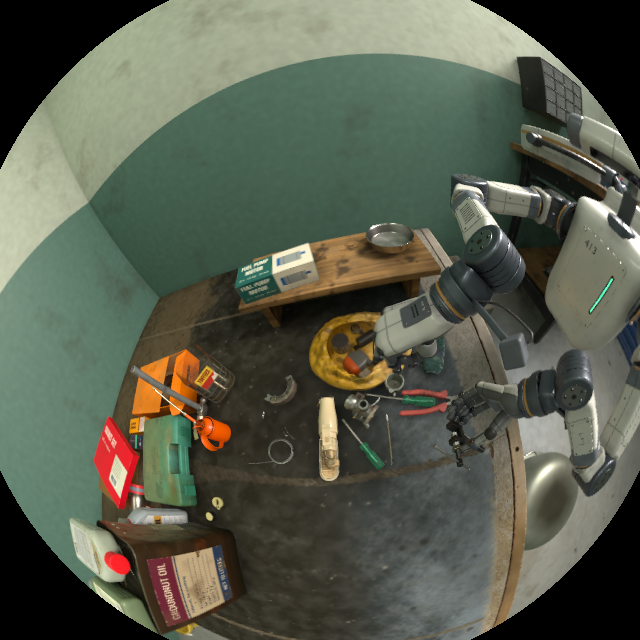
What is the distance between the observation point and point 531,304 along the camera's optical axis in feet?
2.92

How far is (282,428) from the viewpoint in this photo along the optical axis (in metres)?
0.51

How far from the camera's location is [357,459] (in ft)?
1.38

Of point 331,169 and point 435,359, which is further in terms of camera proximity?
point 331,169

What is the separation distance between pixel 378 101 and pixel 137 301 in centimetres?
161.6

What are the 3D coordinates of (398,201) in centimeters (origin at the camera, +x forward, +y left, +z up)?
(81.6, -35.5, 53.6)

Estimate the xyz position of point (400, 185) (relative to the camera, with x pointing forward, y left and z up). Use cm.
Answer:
(75.5, -35.1, 58.6)

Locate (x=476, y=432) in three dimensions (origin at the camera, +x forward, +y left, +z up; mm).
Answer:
(372, -384, -276)

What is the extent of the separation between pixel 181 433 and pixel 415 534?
0.69m

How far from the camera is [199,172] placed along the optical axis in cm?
65.0

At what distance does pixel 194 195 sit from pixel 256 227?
344 mm

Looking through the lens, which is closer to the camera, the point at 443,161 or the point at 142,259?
the point at 443,161

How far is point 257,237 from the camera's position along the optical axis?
94.4 centimetres

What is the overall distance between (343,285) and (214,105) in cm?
86.2

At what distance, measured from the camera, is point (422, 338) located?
0.759ft

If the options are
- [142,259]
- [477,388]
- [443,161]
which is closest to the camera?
[477,388]

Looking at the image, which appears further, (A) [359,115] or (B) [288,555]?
(A) [359,115]

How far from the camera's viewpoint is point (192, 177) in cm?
66.0

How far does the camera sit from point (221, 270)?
3.535ft

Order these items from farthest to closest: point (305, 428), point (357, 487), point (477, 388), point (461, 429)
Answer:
point (305, 428), point (357, 487), point (461, 429), point (477, 388)

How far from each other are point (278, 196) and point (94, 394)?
4.332 ft

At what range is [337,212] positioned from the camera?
2.845 feet

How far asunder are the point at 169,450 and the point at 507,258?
0.84 m
